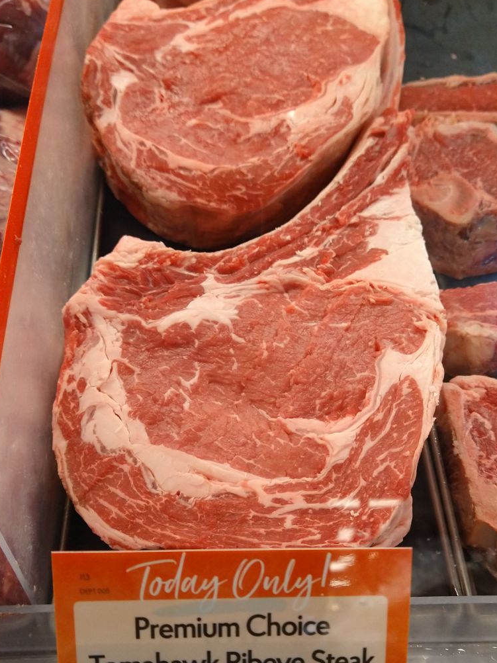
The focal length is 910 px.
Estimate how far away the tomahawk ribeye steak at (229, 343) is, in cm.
57.3
